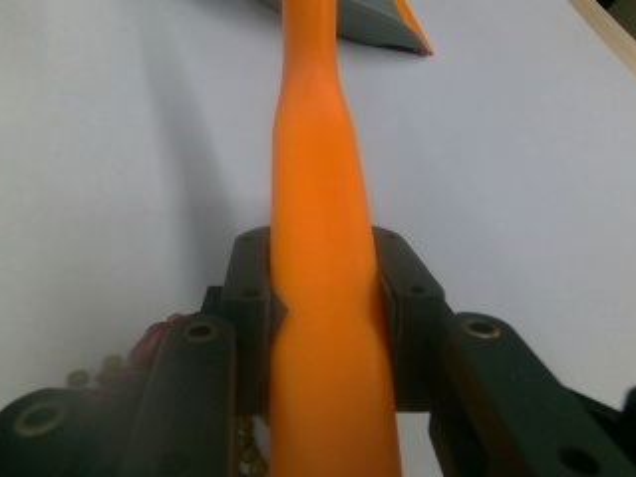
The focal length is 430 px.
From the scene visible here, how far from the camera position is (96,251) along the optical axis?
0.143m

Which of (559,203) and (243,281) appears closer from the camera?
(243,281)

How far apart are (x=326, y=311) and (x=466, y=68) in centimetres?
25.3

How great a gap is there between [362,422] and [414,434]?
7.1 centimetres

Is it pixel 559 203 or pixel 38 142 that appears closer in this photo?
pixel 38 142

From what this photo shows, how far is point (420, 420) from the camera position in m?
0.135

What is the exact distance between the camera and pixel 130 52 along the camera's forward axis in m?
0.203

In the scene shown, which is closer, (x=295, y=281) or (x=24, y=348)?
(x=295, y=281)

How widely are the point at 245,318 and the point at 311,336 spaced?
0.041 feet

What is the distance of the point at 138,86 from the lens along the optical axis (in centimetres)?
19.2

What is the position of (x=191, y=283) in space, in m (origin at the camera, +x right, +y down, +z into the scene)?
(-0.044, 0.016, 0.148)

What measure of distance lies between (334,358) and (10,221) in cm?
12.9

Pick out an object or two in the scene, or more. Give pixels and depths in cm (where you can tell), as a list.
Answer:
- dustpan [374, 20]: 24.9 cm
- handle [318, 150]

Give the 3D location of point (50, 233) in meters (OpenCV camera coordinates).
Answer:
(-0.093, -0.002, 0.142)

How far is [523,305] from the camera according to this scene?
189mm

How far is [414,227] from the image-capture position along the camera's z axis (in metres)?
0.194

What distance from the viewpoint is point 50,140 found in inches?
6.38

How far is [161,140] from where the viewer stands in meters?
0.179
